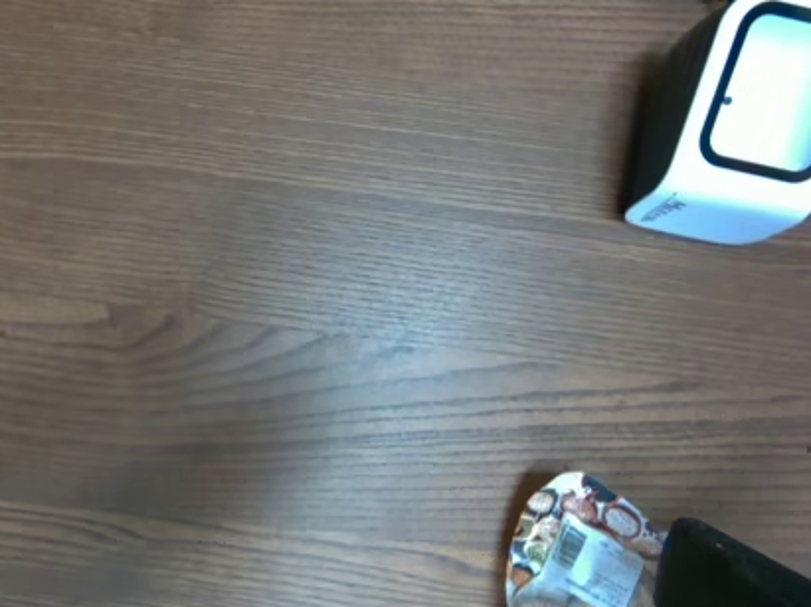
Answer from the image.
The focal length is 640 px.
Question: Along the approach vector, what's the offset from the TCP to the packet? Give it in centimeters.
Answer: About 20.4cm.

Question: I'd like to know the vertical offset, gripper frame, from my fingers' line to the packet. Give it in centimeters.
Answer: Down by 22.0cm.

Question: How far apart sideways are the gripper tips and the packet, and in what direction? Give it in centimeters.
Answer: Right by 15.9cm.

